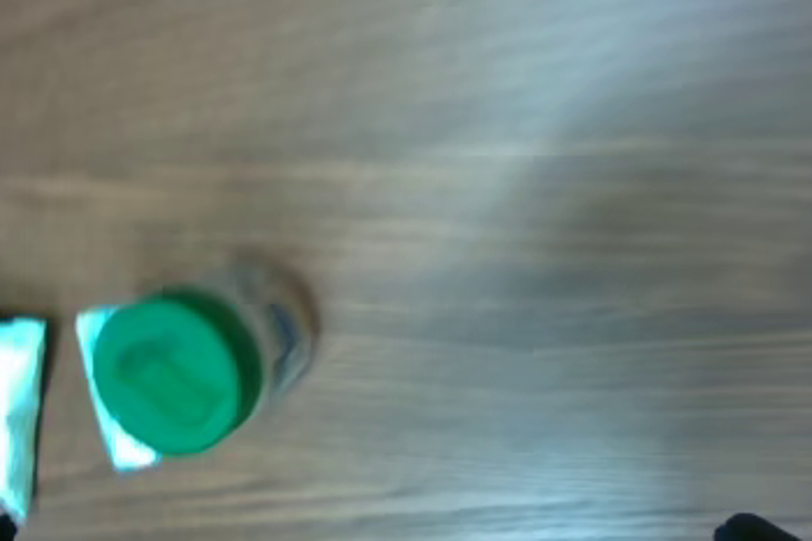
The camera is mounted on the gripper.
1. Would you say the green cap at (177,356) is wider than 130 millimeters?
No.
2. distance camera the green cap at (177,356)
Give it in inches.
11.5 inches.
